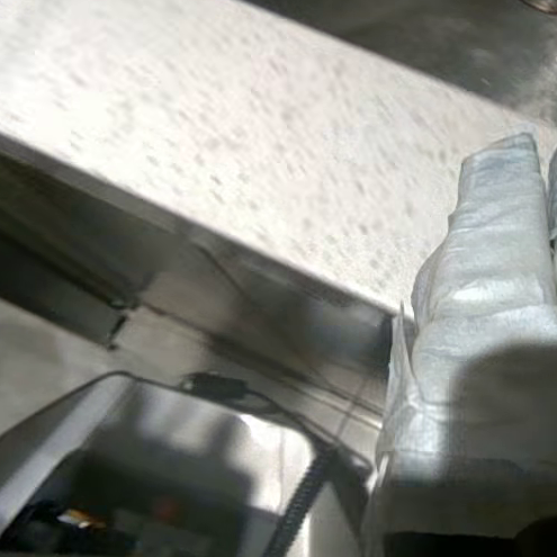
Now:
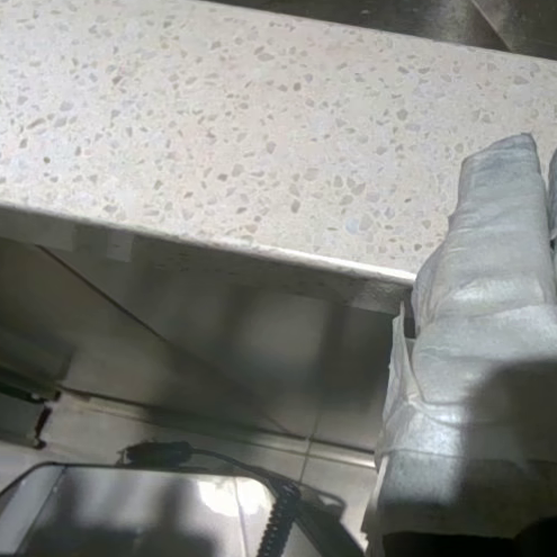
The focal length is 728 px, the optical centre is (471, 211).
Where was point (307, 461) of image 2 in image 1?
[347, 421]
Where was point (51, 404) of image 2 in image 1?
[128, 312]
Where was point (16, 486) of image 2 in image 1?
[87, 390]
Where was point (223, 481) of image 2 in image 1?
[270, 426]
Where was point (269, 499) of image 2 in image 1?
[308, 453]
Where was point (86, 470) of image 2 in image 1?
[151, 388]
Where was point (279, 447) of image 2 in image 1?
[325, 401]
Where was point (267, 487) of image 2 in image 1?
[308, 442]
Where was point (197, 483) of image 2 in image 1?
[248, 422]
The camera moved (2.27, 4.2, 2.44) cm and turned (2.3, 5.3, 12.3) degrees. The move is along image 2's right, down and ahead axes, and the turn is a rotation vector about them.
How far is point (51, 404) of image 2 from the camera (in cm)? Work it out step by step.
In image 1: (128, 312)
Lens distortion: small
Without the rotation = (128, 312) rotated by (-2.3, -5.3, -12.3) degrees = (74, 430)
Disparity in y = 430 − 404 = 26 px
Pixels from centre = 430 − 211 = 219 px
Depth = (focal length × move down − pixels from centre × move ahead) ÷ disparity = (728 × 4.2 − 219 × 2.44) ÷ 26 = (3057.6 − 534.36) ÷ 26 = 2523.24 ÷ 26 = 97.0 cm
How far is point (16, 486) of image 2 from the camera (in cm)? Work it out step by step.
In image 1: (87, 390)
Lens distortion: too large to triangulate
Depth ≈ 74.0 cm
